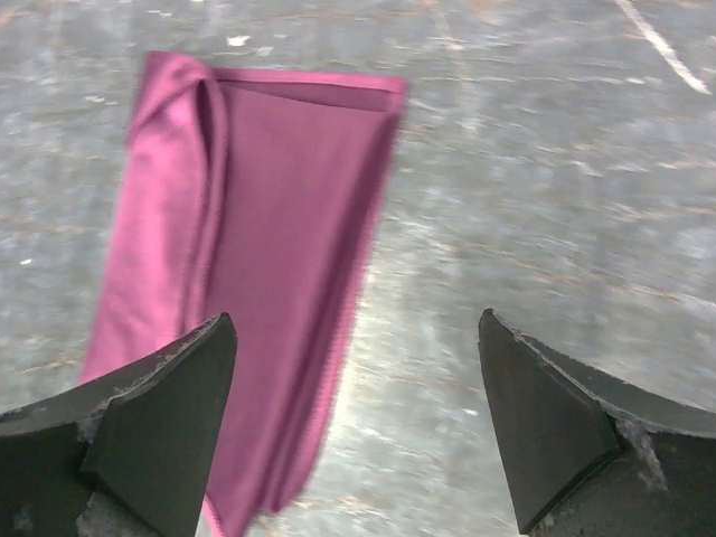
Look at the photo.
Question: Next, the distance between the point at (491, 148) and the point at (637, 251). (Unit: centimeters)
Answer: Roughly 8 centimeters in a straight line.

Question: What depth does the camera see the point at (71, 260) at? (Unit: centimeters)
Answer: 34 centimeters or so.

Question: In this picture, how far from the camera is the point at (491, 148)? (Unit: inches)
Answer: Close to 10 inches.

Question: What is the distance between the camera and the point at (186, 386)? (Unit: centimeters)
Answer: Around 11 centimeters.

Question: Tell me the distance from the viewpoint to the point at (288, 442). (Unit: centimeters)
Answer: 26 centimeters.

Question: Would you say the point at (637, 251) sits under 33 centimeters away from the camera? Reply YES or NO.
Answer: YES

